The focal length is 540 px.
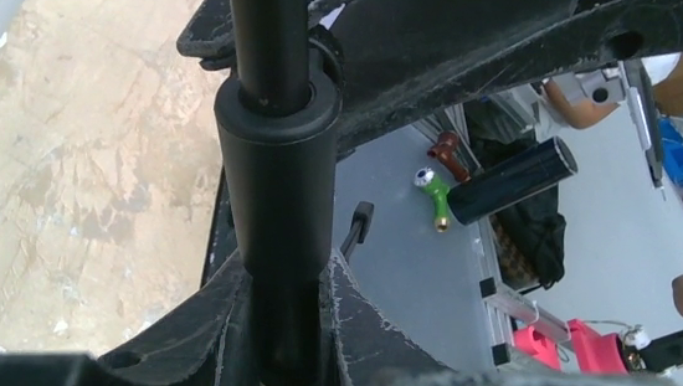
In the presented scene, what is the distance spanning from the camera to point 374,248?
0.718 metres

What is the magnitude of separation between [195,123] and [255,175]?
1.713 ft

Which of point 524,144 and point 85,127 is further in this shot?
point 524,144

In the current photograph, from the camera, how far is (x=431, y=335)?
2.405 feet

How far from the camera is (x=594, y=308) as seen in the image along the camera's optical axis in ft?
5.623

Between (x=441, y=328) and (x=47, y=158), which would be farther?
(x=441, y=328)

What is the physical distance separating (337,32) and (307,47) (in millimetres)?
56

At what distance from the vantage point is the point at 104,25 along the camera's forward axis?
538mm

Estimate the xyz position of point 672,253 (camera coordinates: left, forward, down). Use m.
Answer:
(-1.312, 2.167, 0.239)

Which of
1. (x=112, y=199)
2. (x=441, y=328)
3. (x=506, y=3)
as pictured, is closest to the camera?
(x=506, y=3)

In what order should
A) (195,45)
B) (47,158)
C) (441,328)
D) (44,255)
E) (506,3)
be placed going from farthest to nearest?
(441,328) → (47,158) → (44,255) → (506,3) → (195,45)

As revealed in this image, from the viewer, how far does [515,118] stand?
1.501 metres

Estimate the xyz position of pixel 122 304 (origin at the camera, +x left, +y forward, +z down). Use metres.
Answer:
(0.176, 0.426, 0.090)

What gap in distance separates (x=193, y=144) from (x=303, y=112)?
50.8 cm

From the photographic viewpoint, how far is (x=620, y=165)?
2114 millimetres

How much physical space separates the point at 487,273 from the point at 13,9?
810 millimetres

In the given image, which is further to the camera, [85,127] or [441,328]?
[441,328]

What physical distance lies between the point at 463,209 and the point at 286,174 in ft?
2.901

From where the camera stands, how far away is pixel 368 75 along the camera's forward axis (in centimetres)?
11.3

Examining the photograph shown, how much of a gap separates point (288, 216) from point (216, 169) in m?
0.500

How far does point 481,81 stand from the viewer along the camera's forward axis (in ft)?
0.360

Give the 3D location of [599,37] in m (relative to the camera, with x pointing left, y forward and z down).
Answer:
(-0.053, 0.110, -0.032)

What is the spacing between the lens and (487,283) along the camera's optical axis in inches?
35.38
